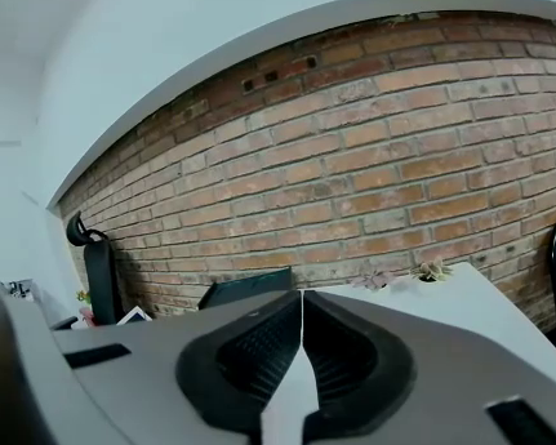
- How far back from the lens is the spot at pixel (450, 218)?
[A] 253mm
[B] 393mm
- B
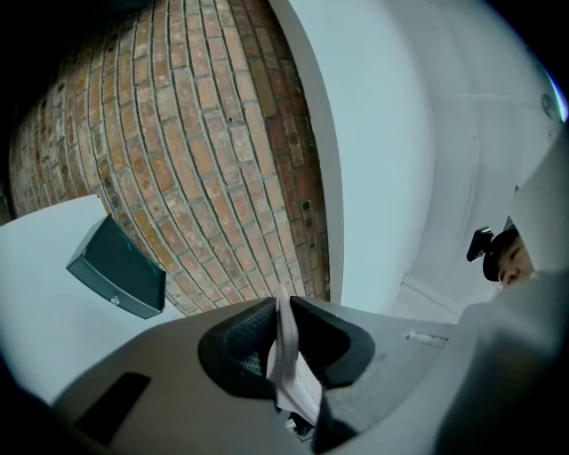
- How far back from the lens is the spot at pixel (401, 226)?
[A] 1496mm
[B] 733mm
- B
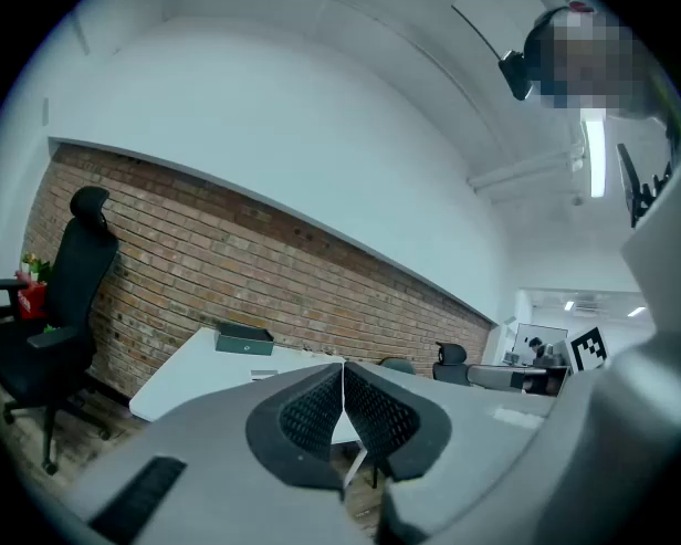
- How far back from the lens is the spot at pixel (227, 306)?
[A] 1524mm
[B] 756mm
- B
